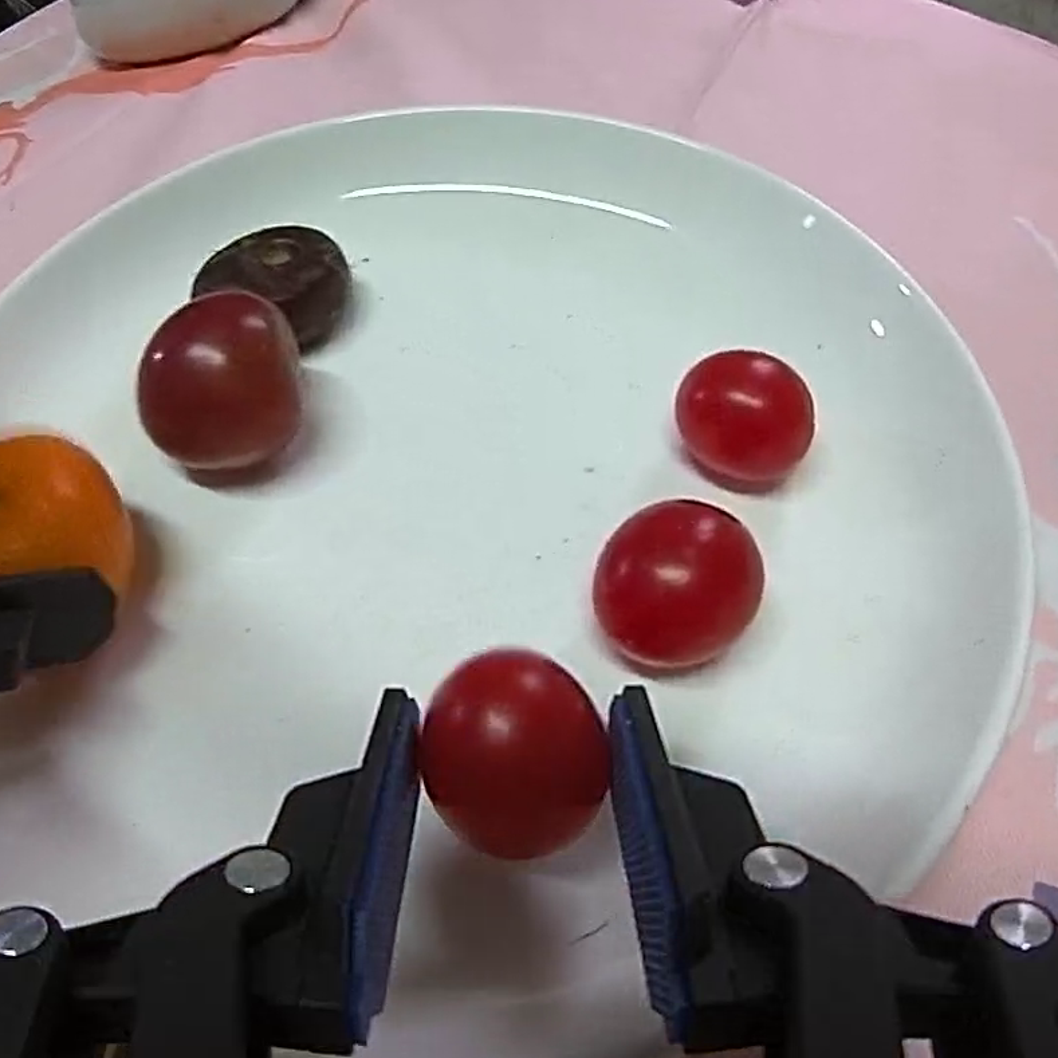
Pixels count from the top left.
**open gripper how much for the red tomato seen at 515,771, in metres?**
Somewhere near 0.027 m.

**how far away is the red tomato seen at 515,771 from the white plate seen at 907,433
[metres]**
roughly 0.127 m

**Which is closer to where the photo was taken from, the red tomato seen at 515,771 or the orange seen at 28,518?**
It's the red tomato.

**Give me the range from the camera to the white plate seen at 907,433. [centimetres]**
Around 17.8 cm.

